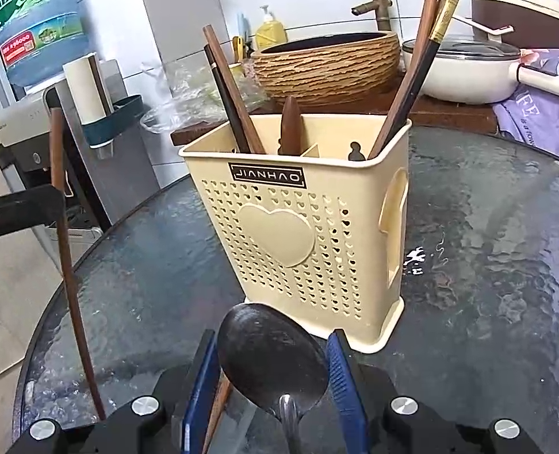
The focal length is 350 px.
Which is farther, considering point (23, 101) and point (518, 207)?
point (23, 101)

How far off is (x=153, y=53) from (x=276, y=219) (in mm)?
841

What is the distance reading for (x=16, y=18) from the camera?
597 millimetres

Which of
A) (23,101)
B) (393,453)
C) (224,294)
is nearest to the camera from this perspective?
(393,453)

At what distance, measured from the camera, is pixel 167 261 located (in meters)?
0.408

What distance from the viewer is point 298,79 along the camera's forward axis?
29.25 inches

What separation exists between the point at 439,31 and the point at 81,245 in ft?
3.503

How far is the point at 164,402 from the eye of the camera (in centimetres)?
7.7

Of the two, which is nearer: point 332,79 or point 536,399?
point 536,399

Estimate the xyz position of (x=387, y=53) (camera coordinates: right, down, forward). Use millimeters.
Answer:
(248, -403, 720)

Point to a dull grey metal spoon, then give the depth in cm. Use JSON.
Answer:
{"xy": [270, 360], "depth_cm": 11.2}

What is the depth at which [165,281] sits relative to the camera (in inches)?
14.77

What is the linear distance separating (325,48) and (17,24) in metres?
0.779

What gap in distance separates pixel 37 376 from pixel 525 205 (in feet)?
1.916

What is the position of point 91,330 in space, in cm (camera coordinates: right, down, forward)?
(-20.3, 10.9, 33.1)

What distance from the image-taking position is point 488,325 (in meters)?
0.239

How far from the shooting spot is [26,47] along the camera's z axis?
2.133ft

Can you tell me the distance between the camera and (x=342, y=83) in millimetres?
730
